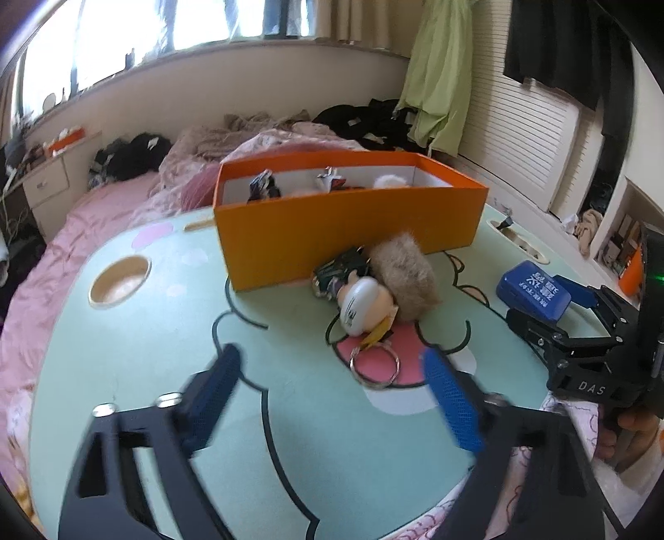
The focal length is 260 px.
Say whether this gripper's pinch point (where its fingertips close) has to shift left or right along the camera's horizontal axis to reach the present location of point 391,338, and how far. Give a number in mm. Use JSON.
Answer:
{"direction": "right", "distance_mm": 39}

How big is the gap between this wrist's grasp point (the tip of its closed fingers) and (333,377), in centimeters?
2.1

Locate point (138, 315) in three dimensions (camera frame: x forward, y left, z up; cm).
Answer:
(16.1, 15.3, -2.9)

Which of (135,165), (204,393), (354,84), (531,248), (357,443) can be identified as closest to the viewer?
(204,393)

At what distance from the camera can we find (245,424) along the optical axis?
0.363 feet

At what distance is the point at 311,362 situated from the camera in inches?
5.63

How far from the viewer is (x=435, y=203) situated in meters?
0.194

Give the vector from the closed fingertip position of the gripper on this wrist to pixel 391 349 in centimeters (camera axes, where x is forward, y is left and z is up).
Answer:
(1.9, -3.8, -0.9)

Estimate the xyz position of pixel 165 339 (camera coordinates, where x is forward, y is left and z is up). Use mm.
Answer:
(147, 114, -42)

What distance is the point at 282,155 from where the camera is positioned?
0.816 ft

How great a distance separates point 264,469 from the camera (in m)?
0.093

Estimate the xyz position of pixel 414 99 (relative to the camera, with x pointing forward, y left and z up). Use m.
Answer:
(0.897, -0.379, 0.807)

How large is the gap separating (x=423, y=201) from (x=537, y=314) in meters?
0.130

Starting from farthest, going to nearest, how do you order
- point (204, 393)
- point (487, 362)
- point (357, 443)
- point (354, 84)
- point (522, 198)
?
point (354, 84) → point (522, 198) → point (487, 362) → point (357, 443) → point (204, 393)

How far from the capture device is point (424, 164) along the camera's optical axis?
11.20 inches

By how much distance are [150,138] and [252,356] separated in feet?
4.512

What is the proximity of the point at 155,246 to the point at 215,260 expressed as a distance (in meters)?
0.096

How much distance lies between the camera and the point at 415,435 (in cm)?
10.8

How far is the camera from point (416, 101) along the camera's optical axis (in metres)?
0.897

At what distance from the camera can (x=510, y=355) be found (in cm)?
14.1

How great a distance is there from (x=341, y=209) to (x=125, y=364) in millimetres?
187

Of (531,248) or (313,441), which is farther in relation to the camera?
(531,248)

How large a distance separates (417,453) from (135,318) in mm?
213

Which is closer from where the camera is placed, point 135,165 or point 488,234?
point 488,234

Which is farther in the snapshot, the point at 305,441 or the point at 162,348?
the point at 162,348

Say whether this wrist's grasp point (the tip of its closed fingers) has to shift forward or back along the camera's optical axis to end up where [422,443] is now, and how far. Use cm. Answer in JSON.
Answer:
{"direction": "back", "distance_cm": 2.7}

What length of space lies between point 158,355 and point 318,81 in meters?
1.461
